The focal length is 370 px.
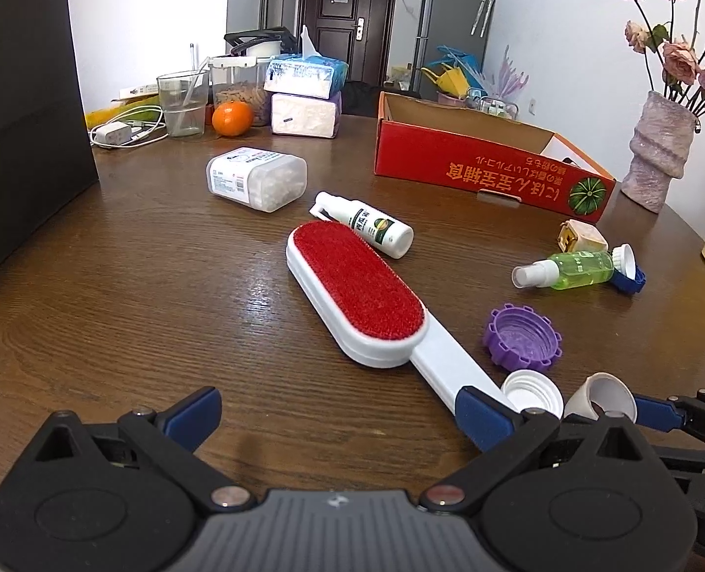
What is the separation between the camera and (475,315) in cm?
25.5

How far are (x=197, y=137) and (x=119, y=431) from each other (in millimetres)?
546

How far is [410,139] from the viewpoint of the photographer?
394 millimetres

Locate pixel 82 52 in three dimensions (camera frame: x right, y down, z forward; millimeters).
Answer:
(-2306, -2078, 2043)

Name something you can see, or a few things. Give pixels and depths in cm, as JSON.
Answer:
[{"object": "roll", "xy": [602, 393], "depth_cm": 18.0}]

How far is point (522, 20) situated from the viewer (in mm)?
1685

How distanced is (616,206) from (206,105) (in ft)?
2.450

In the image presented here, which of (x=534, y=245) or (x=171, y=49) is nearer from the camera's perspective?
(x=534, y=245)

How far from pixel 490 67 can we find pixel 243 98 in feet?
8.440

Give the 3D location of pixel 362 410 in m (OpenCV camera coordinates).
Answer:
(0.005, 0.066, 0.187)

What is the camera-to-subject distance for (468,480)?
64mm

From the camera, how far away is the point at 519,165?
15.59 inches

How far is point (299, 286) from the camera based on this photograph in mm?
260

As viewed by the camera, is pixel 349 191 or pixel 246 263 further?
pixel 349 191

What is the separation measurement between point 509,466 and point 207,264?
253mm

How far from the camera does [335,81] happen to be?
1.609 ft

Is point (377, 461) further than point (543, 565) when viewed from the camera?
Yes

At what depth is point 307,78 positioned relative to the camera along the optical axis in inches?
18.76
